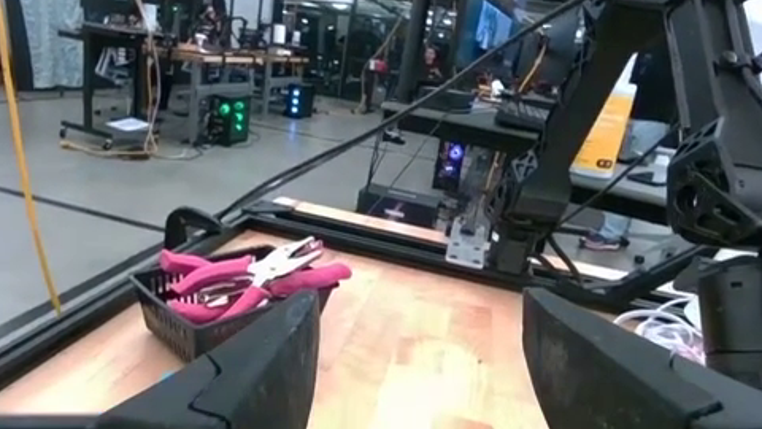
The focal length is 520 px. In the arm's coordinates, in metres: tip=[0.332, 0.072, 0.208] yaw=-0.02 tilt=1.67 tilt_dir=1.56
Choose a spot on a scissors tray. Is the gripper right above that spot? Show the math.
Scissors tray: pixel (159, 315)
Where the gripper would land: below the image
Error right in the image: about -0.164 m
Error up in the image: about 0.286 m
Image right, in the arm's axes = (cos(yaw), sin(yaw)) = (cos(-0.02), sin(-0.02)) = (1.000, -0.020)
Image up, in the arm's axes = (-sin(yaw), cos(yaw)) = (0.020, 1.000)
Move = error right * image right + error up * image up = -0.164 * (1.000, -0.020) + 0.286 * (0.020, 1.000) = (-0.158, 0.289) m
Goal = tip + move = (0.332, 0.072) + (-0.158, 0.289) = (0.174, 0.361) m
Length of the move = sqrt((-0.158)^2 + 0.289^2) = 0.329 m
Lined up (within 0.02 m)? 0.329 >= 0.02, so no
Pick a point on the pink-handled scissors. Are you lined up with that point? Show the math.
Pink-handled scissors: pixel (246, 270)
Where the gripper would land: below the image
Error right in the image: about -0.104 m
Error up in the image: about 0.325 m
Image right, in the arm's axes = (cos(yaw), sin(yaw)) = (cos(-0.02), sin(-0.02)) = (1.000, -0.020)
Image up, in the arm's axes = (-sin(yaw), cos(yaw)) = (0.020, 1.000)
Move = error right * image right + error up * image up = -0.104 * (1.000, -0.020) + 0.325 * (0.020, 1.000) = (-0.097, 0.327) m
Goal = tip + move = (0.332, 0.072) + (-0.097, 0.327) = (0.235, 0.399) m
Length of the move = sqrt((-0.097)^2 + 0.327^2) = 0.341 m
Lined up (within 0.02 m)? 0.341 >= 0.02, so no
